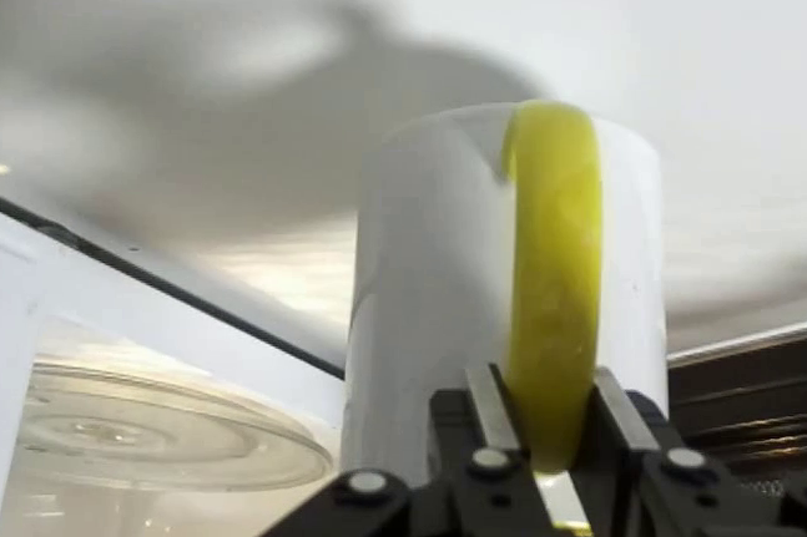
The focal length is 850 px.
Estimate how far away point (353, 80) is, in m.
0.244
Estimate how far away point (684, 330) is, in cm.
40.8
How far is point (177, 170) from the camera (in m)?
0.299
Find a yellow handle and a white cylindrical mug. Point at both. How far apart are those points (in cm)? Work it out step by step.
Yellow handle: at (550, 136), depth ≈ 16.2 cm
White cylindrical mug: at (434, 261), depth ≈ 17.9 cm
Gap in the image plane ≈ 3.1 cm
Depth gap = 17.9 - 16.2 = 1.7 cm
Distance = √(gap in the image plane² + depth gap²) = √(3.1² + 1.7²) = 3.5 cm
